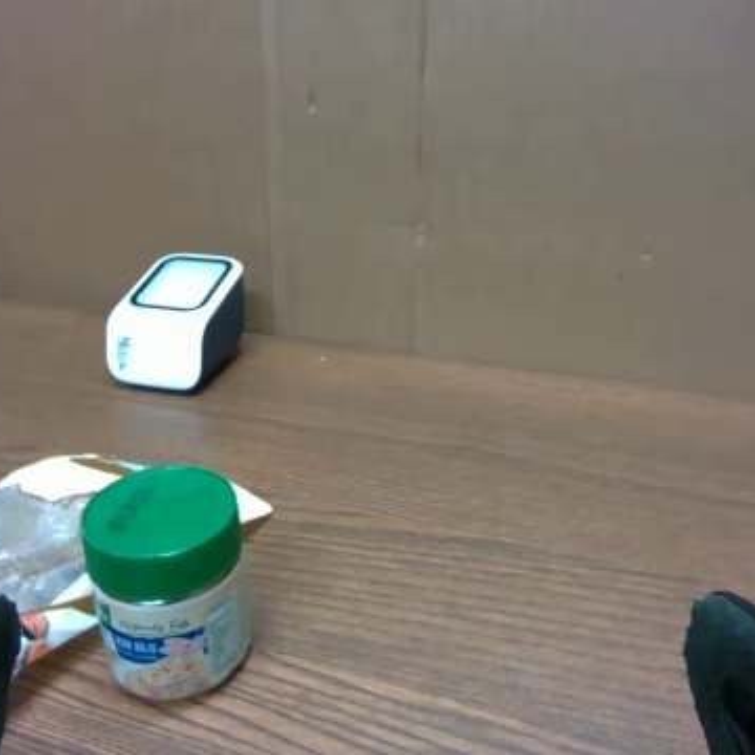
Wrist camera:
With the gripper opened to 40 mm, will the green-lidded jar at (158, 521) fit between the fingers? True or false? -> false
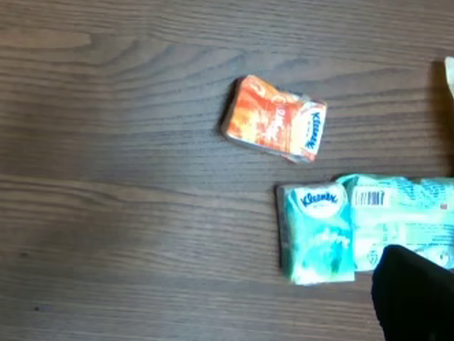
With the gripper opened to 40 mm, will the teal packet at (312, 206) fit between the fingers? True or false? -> false
